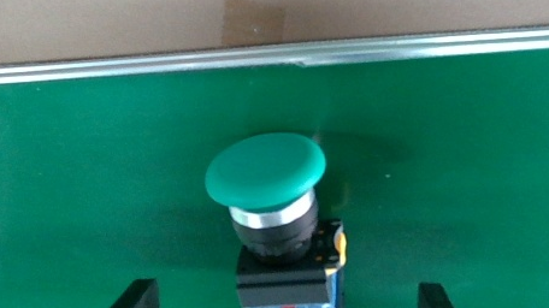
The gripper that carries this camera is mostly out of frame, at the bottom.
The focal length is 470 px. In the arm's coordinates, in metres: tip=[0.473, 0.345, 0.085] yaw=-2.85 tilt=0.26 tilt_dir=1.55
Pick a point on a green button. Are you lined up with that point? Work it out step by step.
Green button: at (267, 170)
Where the gripper would land: (292, 296)
Offset right in the image ≈ -0.007 m
Offset up in the image ≈ 0.049 m
Image right, in the arm's axes = (cos(yaw), sin(yaw)) = (cos(-2.85), sin(-2.85)) = (-0.958, -0.287)
Image up, in the arm's axes = (-sin(yaw), cos(yaw)) = (0.287, -0.958)
Move = offset right × image right + offset up × image up = -0.007 × (-0.958, -0.287) + 0.049 × (0.287, -0.958) = (0.021, -0.045) m
Target = tip + move = (0.473, 0.345) + (0.021, -0.045) = (0.494, 0.300) m
Distance to move = √(0.021² + (-0.045)²) = 0.050 m
Lined up (within 0.02 m)? 0.050 ≥ 0.02, so no
